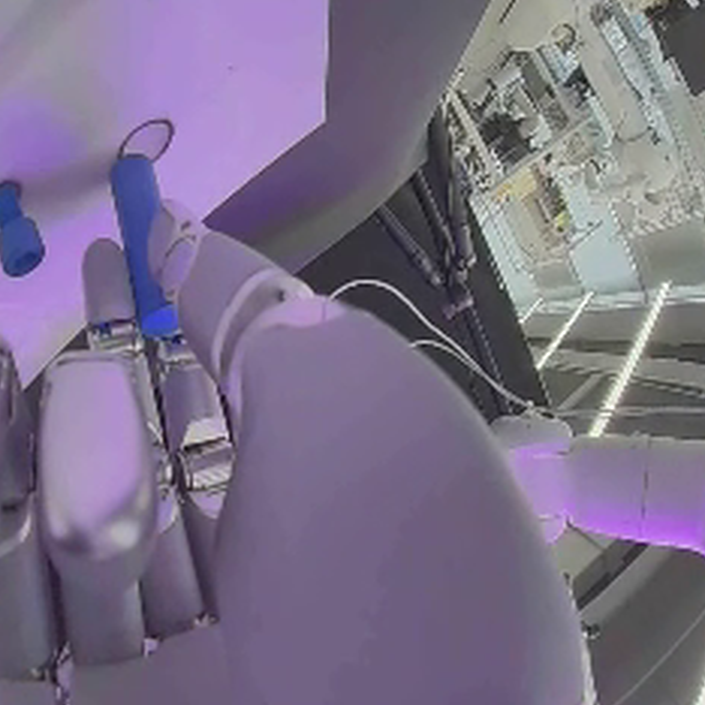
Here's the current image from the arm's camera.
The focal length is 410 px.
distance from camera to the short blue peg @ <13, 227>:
0.08 m.
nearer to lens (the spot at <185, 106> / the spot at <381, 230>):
The spot at <185, 106>.
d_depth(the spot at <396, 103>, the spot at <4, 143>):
0.21 m.
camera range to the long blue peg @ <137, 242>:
0.12 m.
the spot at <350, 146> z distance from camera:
0.31 m.
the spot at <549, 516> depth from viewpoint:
0.42 m.
